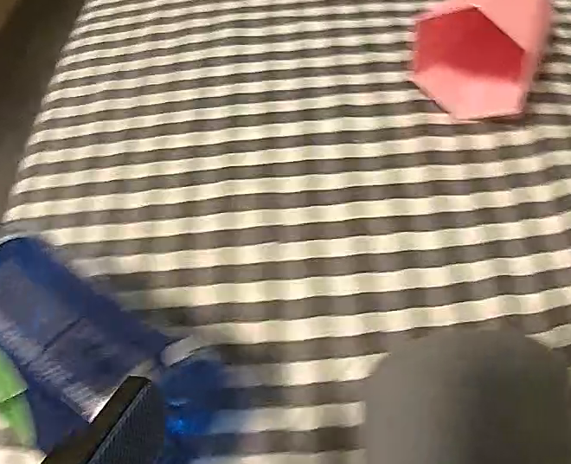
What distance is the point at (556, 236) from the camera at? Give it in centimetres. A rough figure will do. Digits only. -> 22
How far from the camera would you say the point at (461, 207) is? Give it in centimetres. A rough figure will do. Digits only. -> 24
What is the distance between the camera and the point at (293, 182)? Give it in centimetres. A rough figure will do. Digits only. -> 26
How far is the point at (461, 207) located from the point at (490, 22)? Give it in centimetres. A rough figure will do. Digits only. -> 10
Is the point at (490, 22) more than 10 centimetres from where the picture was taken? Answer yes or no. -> yes
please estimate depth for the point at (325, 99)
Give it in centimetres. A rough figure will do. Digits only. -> 29
